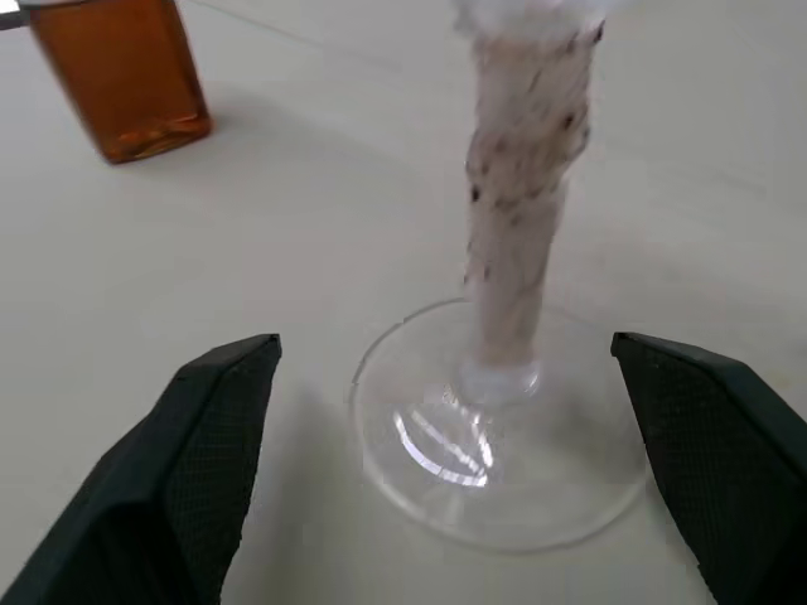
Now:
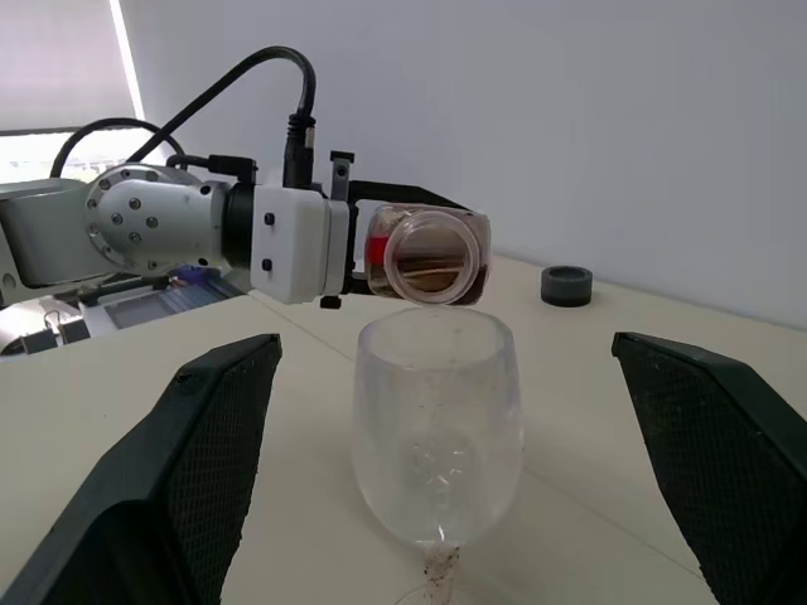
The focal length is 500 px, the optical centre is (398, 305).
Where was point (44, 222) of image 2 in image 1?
out of view
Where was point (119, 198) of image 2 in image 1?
out of view
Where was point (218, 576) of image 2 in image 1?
on the gripper
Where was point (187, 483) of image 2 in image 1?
on the gripper
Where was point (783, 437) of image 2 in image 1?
on the gripper
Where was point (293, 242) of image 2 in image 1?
out of view
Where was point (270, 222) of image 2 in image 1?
out of view
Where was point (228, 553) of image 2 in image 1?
on the gripper
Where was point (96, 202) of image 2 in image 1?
out of view
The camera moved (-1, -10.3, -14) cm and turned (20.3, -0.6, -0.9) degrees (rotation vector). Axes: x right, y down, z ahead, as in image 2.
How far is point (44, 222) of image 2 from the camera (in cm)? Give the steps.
Match in image 1: out of view, so can't triangulate
Estimated depth ≈ 24.2 cm
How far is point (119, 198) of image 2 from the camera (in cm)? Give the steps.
Match in image 1: out of view, so can't triangulate
Estimated depth ≈ 24.0 cm
